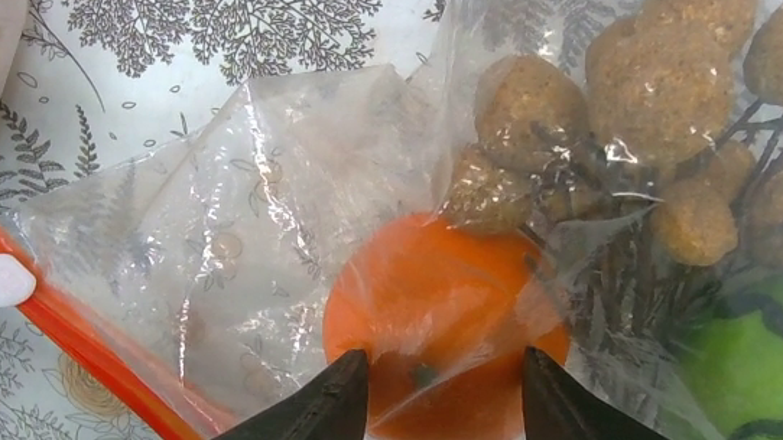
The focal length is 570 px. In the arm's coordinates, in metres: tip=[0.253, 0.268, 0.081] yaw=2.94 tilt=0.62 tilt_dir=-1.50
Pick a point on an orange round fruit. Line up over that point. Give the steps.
Orange round fruit: pixel (435, 320)
Going straight down, the gripper lands at: (448, 355)
Offset right in the picture ≈ -0.004 m
Offset up in the picture ≈ 0.008 m
Picture right, in the arm's axes = (cos(yaw), sin(yaw)) = (cos(2.94), sin(2.94)) = (-0.980, 0.200)
Picture up, in the arm's axes = (-sin(yaw), cos(yaw)) = (-0.200, -0.980)
Move = offset right × picture right + offset up × picture up = -0.004 × (-0.980, 0.200) + 0.008 × (-0.200, -0.980) = (0.002, -0.009) m
Goal = tip + move = (0.253, 0.268) + (0.002, -0.009) = (0.255, 0.259) m
Distance to move = √(0.002² + (-0.009)²) = 0.009 m
Lined up before the move (within 0.02 m)? 0.009 < 0.02, so yes
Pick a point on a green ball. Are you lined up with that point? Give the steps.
Green ball: pixel (775, 371)
Going straight down, the gripper lands at: (448, 355)
Offset right in the picture ≈ 0.098 m
Offset up in the picture ≈ -0.016 m
Picture right, in the arm's axes = (cos(yaw), sin(yaw)) = (cos(2.94), sin(2.94)) = (-0.980, 0.200)
Picture up, in the arm's axes = (-sin(yaw), cos(yaw)) = (-0.200, -0.980)
Move = offset right × picture right + offset up × picture up = 0.098 × (-0.980, 0.200) + (-0.016) × (-0.200, -0.980) = (-0.093, 0.035) m
Goal = tip + move = (0.253, 0.268) + (-0.093, 0.035) = (0.160, 0.303) m
Distance to move = √((-0.093)² + 0.035²) = 0.099 m
Lined up (within 0.02 m)? 0.099 ≥ 0.02, so no
